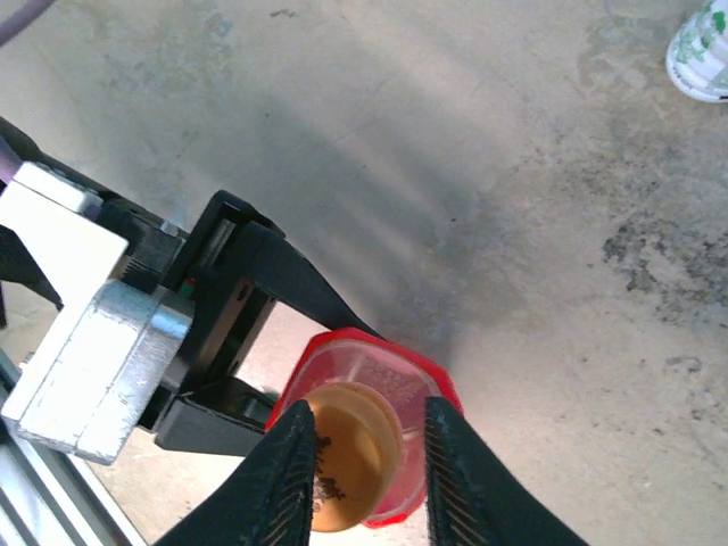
Q: in the tool frame, how should the end effector translate to align with the white bottle @ 696,61 (cm)?
Answer:
21.5 cm right, then 6.0 cm up
how far forward must the claw go to be level with the white bottle @ 696,61
In cm, please.
Answer:
around 25.6 cm
